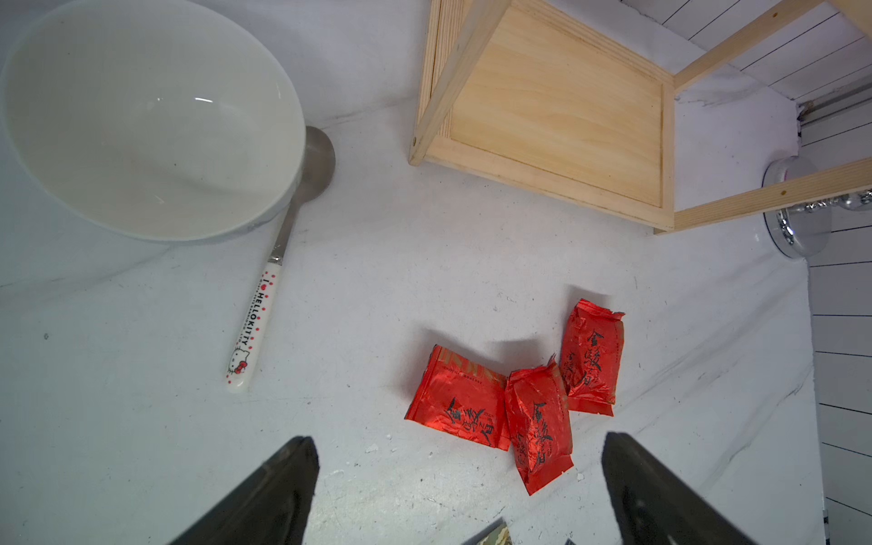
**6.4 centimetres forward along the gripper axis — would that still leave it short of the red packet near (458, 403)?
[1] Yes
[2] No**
1

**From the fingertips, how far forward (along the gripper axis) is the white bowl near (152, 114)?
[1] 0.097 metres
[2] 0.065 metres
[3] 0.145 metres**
3

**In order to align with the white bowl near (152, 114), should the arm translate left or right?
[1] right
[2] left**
2

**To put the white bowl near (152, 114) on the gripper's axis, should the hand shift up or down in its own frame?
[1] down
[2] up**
2

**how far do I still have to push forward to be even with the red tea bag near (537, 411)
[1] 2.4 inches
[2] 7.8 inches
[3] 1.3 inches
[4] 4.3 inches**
4

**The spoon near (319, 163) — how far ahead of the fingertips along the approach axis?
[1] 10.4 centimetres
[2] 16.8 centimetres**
2

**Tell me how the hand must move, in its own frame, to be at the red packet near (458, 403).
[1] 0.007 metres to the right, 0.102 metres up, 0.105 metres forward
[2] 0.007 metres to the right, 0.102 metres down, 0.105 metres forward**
2

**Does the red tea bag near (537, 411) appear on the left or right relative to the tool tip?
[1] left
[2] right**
2

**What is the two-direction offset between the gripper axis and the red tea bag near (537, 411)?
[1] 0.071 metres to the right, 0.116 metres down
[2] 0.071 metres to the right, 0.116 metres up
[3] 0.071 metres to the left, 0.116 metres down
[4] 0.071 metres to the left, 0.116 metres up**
1

